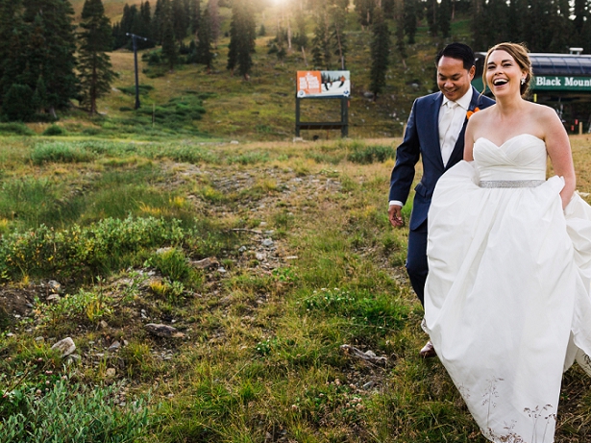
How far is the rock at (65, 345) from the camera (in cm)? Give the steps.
Endpoints: (51, 350), (72, 339)
Actual span ≈ 20.9 cm
Span in the image = √((72 − 51)² + (350 − 339)²) = 24 px
Focal length ≈ 470 px
Distance from the camera = focal length × actual span / span in the image = 470 × 20.9 / 24 = 409.3 cm
